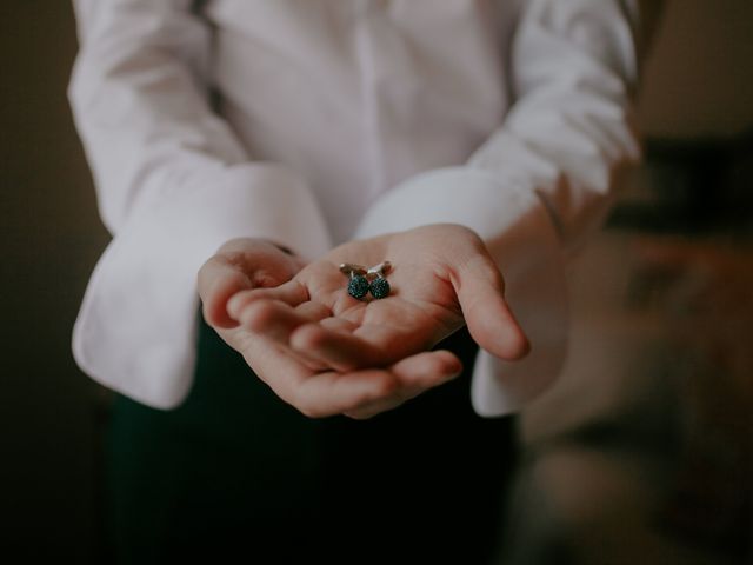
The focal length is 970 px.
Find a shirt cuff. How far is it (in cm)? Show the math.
Pixel: (167, 270)
Edge pixels: (87, 373), (275, 166)
Size in the image = √((275 − 87)² + (373 − 166)²) = 280 px
Physical size ≈ 15.5 cm
Depth = focal length × physical size / size in the image = 970 × 15.5 / 280 = 53.7 cm
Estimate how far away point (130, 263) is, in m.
0.530
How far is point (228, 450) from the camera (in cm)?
68.1
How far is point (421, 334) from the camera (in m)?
0.422
